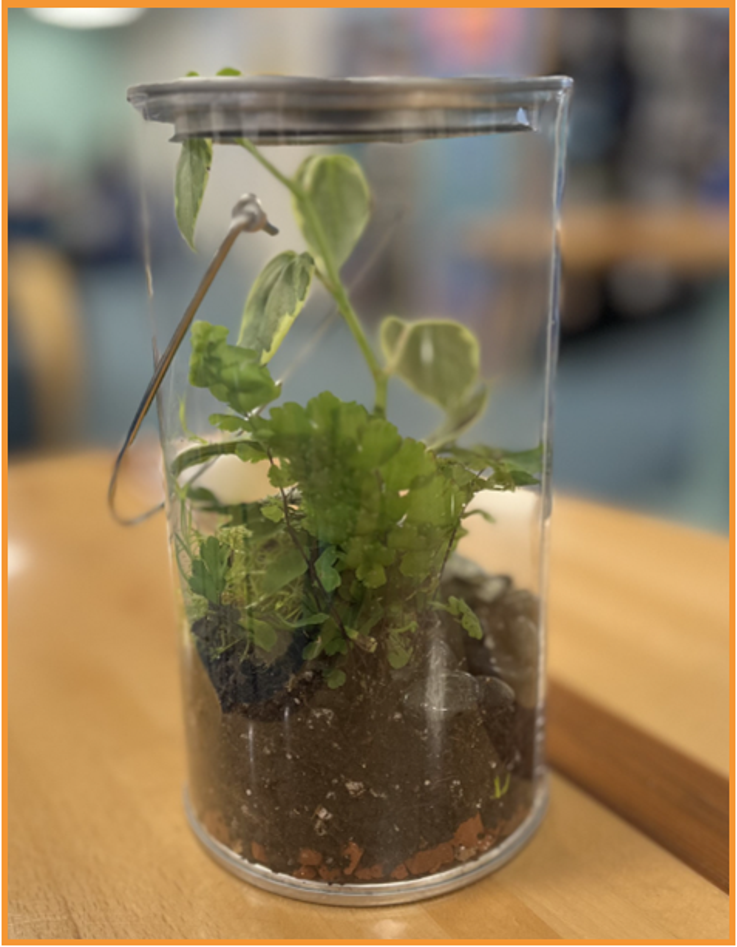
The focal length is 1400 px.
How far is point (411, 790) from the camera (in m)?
0.330
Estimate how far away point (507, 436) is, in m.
0.376
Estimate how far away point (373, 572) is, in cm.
31.5
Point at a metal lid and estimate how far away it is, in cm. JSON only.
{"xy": [345, 107], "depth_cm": 29.9}
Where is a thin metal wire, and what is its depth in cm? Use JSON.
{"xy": [238, 226], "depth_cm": 32.1}
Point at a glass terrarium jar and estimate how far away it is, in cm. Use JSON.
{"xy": [363, 467], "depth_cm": 31.0}
